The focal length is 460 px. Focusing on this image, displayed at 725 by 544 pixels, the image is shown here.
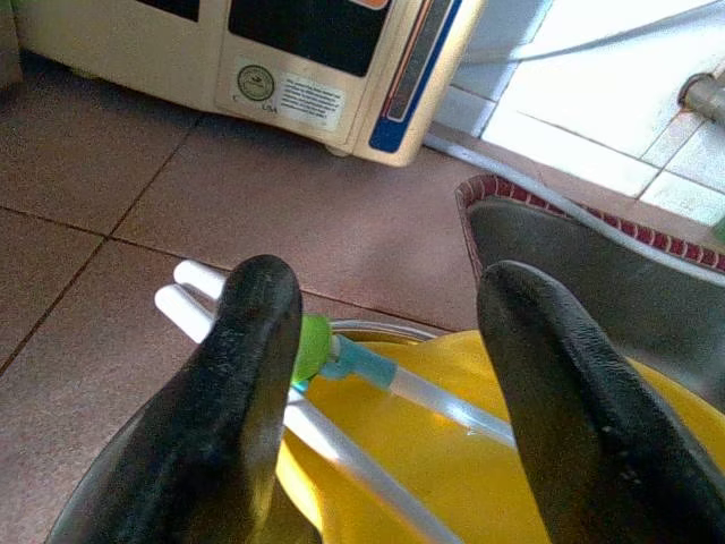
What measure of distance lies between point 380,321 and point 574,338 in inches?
5.70

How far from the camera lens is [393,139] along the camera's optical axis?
0.270 metres

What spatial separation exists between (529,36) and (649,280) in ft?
0.817

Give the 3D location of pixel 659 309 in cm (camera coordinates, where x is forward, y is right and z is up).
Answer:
(45.8, 29.6, -3.8)

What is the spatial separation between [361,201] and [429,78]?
0.262ft

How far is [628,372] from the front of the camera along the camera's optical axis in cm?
6.7

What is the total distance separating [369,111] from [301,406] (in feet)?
0.616

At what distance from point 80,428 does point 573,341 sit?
13.9cm

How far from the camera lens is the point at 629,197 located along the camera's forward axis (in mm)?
478

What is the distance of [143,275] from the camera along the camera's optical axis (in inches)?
7.28

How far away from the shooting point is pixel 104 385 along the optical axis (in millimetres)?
148

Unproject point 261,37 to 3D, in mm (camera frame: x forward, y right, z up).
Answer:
(227, -52, 116)

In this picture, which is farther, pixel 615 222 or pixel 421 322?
pixel 615 222

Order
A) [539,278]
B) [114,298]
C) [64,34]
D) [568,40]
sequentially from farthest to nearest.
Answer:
[568,40], [64,34], [114,298], [539,278]

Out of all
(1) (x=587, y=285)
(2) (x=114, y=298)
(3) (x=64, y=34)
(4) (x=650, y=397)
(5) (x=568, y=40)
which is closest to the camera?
(4) (x=650, y=397)

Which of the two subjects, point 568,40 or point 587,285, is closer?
point 568,40

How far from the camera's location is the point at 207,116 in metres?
0.285

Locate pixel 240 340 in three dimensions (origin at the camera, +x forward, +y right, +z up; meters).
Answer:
(0.071, -0.019, -0.011)

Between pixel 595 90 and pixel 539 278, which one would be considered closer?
pixel 539 278

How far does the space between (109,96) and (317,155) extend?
0.410ft

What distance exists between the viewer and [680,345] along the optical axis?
490 mm

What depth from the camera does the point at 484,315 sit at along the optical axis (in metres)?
0.104

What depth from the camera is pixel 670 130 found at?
1.428 ft
